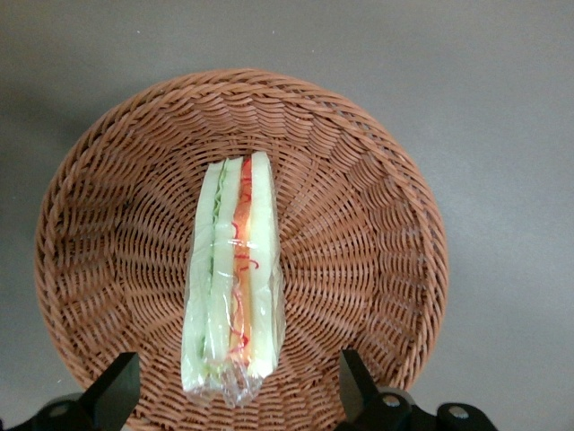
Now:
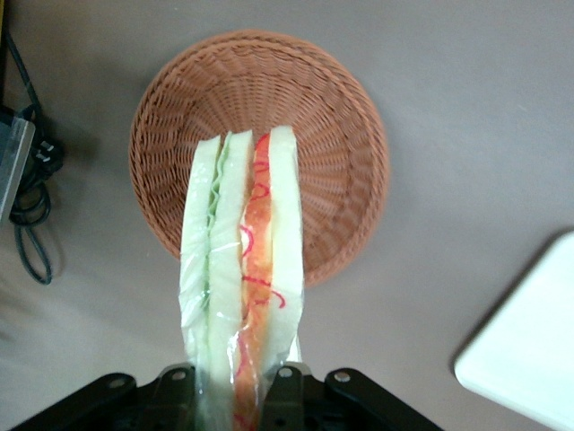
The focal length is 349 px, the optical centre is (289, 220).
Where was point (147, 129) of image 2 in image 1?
[71, 204]
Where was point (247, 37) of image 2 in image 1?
[247, 80]
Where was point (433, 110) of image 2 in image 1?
[493, 203]
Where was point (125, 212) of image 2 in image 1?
[27, 317]
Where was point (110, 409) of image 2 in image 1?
on the gripper
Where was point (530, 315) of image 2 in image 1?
out of view
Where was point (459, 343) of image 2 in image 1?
out of view
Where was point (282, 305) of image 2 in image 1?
moved
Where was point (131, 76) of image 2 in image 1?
[58, 120]
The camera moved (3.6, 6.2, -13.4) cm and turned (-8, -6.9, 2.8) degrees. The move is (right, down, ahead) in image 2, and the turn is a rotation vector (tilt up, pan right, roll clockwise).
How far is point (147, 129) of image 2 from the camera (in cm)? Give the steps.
In image 1: (71, 204)
Lens distortion: small
Corrected for the turn = (71, 204) rotated by (8, 6.9, -2.8) degrees = (122, 166)
Parallax in y = 166 - 129 = 37 px
Pixels from centre = 166 - 220 = -54 px
Depth = (focal length * move down - pixels from centre * move ahead) / parallax = (349 * 6.2 - (-54) * (-13.4)) / 37 = (2163.8 - 723.6) / 37 = 1440.2 / 37 = 38.9 cm
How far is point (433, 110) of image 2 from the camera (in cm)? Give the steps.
In image 1: (493, 203)
Lens distortion: small
Corrected for the turn = (493, 203) rotated by (8, 6.9, -2.8) degrees = (556, 138)
Parallax in x = 556 - 433 = 123 px
Pixels from centre = 556 - 289 = 267 px
Depth = (focal length * move right - pixels from centre * move ahead) / parallax = (349 * 3.6 - 267 * (-13.4)) / 123 = (1256.4 - (-3577.8)) / 123 = 4834.2 / 123 = 39.3 cm
